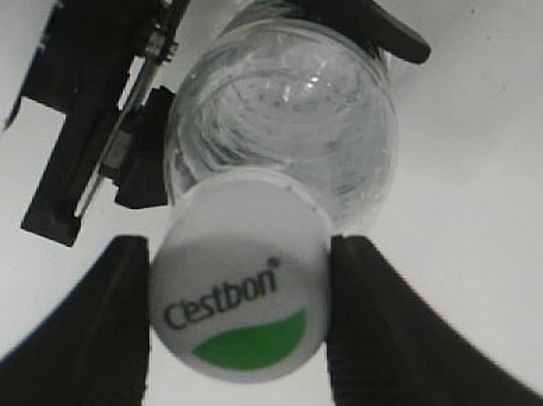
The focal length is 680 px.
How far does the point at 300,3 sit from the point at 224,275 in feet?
0.289

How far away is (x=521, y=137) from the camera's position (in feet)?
0.824

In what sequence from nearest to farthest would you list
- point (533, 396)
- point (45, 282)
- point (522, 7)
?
point (533, 396)
point (522, 7)
point (45, 282)

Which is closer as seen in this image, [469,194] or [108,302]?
[108,302]

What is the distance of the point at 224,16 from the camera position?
26.6 centimetres

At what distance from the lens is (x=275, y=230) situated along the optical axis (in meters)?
0.111

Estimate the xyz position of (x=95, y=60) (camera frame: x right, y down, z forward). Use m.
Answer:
(-0.043, -0.035, 0.165)

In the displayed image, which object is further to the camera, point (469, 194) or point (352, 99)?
point (469, 194)

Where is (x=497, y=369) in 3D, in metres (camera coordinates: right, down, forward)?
(0.026, 0.019, 0.081)

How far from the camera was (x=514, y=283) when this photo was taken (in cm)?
26.1

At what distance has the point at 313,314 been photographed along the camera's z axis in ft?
0.366

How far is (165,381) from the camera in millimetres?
308

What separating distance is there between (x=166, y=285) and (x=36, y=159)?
20.9cm

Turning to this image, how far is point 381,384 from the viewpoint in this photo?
89 mm

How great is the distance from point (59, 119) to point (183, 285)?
204 millimetres

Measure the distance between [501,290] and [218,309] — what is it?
0.585 ft

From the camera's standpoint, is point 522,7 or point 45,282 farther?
point 45,282

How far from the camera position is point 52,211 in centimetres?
20.8

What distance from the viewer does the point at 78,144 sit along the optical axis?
19.1cm

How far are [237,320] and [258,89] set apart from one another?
62 mm

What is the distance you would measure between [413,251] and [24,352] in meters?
0.204

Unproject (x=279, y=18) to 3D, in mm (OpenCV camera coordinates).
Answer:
(2, -46, 167)

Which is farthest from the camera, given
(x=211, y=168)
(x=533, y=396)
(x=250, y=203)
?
(x=211, y=168)
